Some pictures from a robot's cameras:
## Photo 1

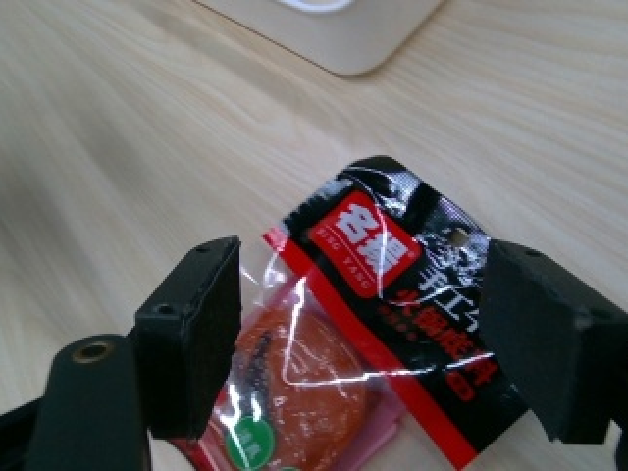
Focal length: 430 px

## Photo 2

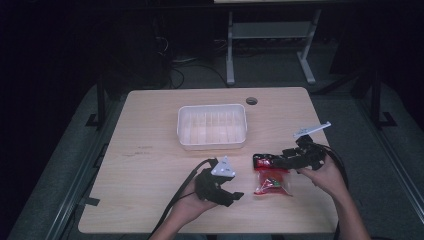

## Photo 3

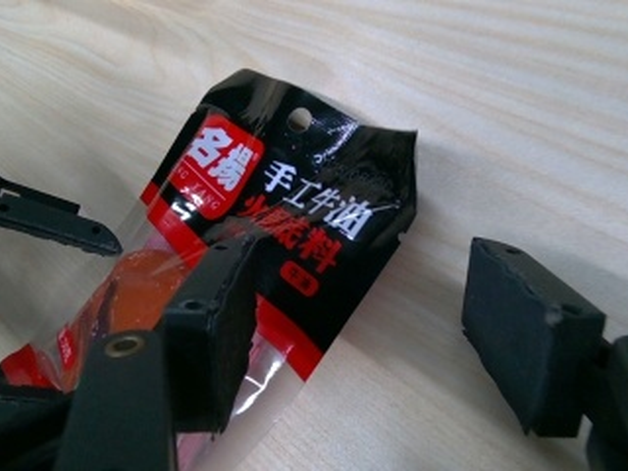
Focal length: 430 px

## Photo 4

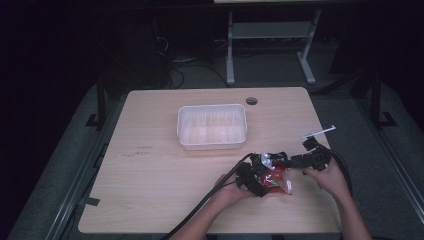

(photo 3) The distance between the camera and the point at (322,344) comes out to 0.119 metres.
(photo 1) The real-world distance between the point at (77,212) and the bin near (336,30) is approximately 0.175 metres.
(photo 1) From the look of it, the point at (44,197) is 0.259 metres from the camera.
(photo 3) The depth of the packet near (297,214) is 0.114 metres.
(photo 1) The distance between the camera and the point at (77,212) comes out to 0.246 metres.
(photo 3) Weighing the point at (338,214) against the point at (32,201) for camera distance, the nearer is the point at (338,214).
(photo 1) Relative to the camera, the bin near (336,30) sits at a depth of 0.187 metres.
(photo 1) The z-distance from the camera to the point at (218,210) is 0.216 metres.
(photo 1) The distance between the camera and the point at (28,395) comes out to 0.206 metres.
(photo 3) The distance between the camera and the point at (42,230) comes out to 0.139 metres.
